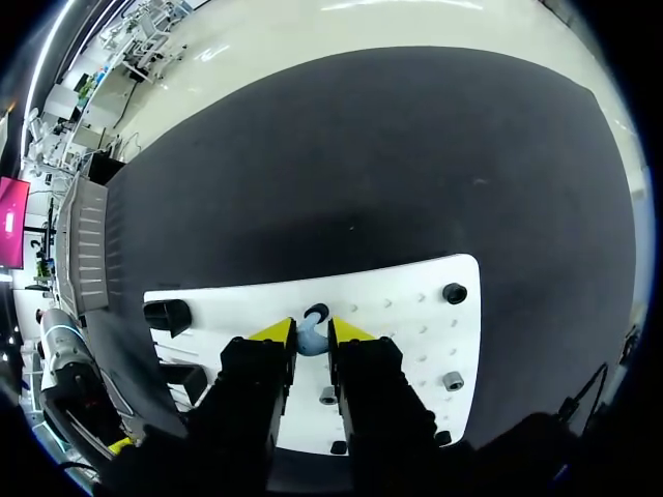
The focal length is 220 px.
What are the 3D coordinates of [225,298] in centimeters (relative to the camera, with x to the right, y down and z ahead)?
(-6.9, 4.2, 14.7)

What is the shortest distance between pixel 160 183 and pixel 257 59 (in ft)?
0.574

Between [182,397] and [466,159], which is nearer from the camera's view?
[466,159]

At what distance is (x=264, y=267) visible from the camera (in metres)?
0.145

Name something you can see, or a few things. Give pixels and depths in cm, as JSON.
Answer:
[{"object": "small pale blue earbud", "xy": [309, 340], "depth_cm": 9.4}]

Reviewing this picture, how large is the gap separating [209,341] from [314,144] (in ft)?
0.566

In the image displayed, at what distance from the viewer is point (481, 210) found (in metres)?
0.110

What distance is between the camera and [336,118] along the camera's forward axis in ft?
0.459

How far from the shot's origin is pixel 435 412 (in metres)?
0.101

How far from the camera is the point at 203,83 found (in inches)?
7.54

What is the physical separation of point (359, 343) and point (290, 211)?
0.305 ft

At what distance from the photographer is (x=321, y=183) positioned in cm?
13.9

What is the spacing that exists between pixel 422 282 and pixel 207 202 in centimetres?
16.9

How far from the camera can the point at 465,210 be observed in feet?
0.372

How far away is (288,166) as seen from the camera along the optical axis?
14.7 centimetres

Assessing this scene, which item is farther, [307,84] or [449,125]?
[307,84]

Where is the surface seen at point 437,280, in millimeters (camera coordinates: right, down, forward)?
(67, 22, 110)

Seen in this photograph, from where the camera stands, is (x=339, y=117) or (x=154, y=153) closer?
(x=339, y=117)
